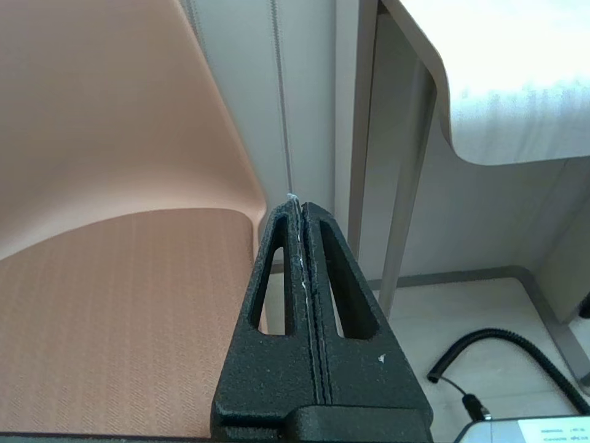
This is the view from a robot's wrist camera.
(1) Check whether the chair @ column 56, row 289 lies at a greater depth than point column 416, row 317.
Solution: no
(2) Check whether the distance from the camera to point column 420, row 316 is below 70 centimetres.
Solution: no
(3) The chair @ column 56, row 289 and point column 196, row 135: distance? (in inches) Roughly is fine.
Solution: ~11 inches
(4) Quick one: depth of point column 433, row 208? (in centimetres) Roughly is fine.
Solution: ~88 centimetres
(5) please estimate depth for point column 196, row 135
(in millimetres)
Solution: ~566 millimetres
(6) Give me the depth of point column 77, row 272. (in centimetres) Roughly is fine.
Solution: ~53 centimetres
